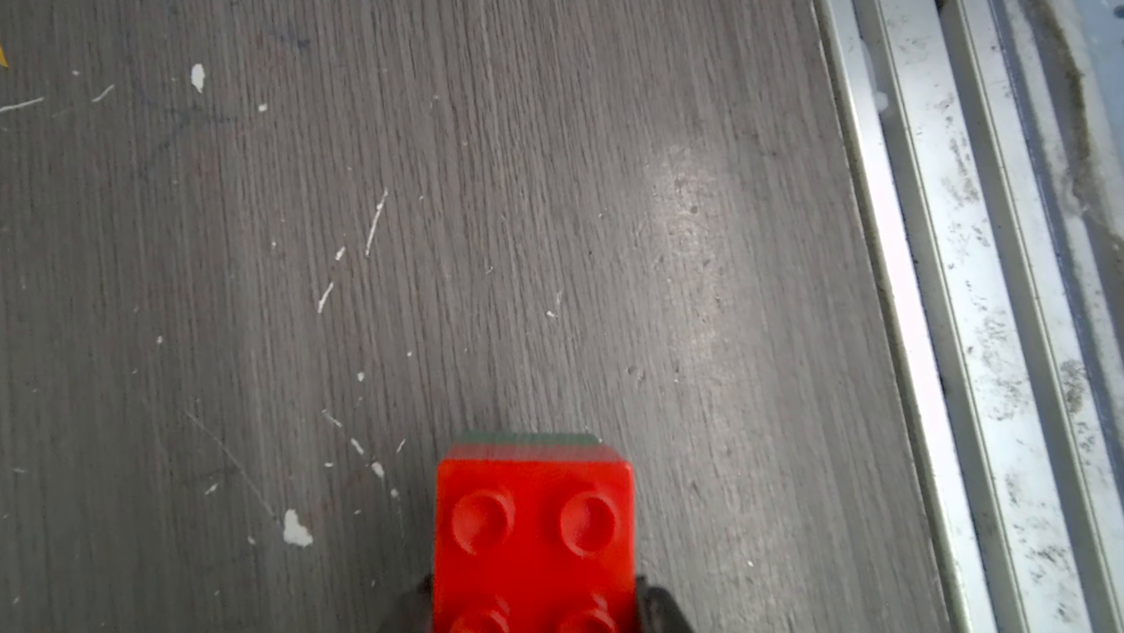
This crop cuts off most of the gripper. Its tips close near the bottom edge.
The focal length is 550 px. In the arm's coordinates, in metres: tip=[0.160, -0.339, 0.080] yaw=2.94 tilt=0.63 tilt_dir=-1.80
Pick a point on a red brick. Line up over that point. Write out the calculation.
Red brick: pixel (529, 521)
Where the gripper would land: (522, 624)
Gap right in the image ≈ 0.001 m
Gap up in the image ≈ 0.021 m
Image right, in the arm's axes = (cos(yaw), sin(yaw)) = (cos(2.94), sin(2.94)) = (-0.980, 0.200)
Image up, in the arm's axes = (-sin(yaw), cos(yaw)) = (-0.200, -0.980)
Move = gap right · image right + gap up · image up = 0.001 · (-0.980, 0.200) + 0.021 · (-0.200, -0.980) = (-0.005, -0.020) m
Goal = tip + move = (0.160, -0.339) + (-0.005, -0.020) = (0.155, -0.359) m
Distance to move = √((-0.005)² + (-0.020)²) = 0.021 m
Lined up to begin with (within 0.02 m)? 0.021 ≥ 0.02, so no
